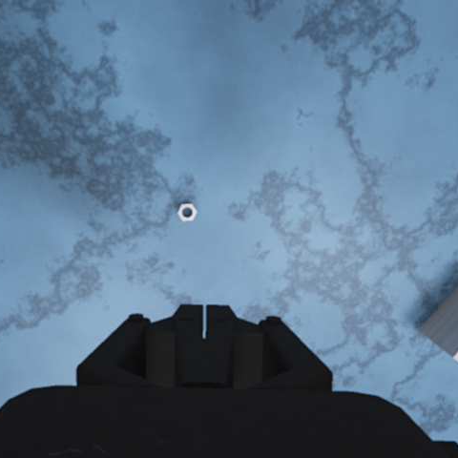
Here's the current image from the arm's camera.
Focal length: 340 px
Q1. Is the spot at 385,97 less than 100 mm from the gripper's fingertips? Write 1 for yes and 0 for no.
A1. 0

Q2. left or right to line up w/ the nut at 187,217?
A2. Should be left.

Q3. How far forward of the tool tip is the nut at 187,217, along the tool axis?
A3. 77 mm from the fingertips.

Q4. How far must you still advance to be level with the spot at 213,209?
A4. Estimated 81 mm.

